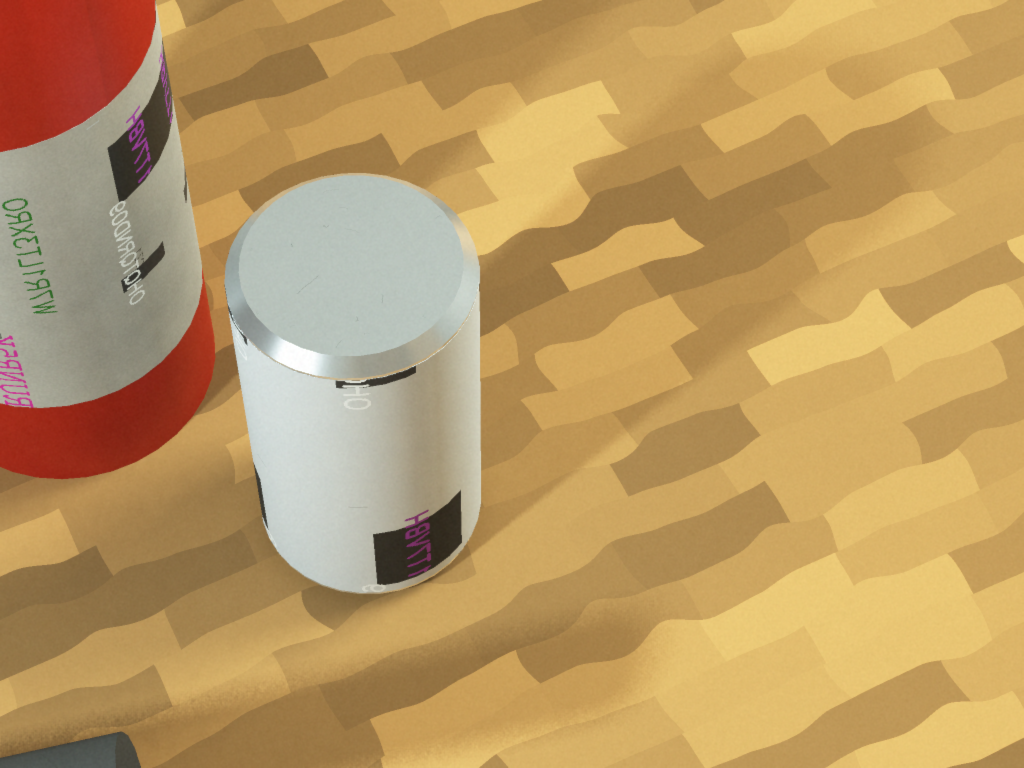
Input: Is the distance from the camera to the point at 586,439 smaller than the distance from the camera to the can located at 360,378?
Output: No.
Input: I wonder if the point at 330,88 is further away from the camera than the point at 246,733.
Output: Yes.
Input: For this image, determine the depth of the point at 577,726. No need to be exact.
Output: 66 cm.
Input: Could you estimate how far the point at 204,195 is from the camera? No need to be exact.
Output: 76 cm.
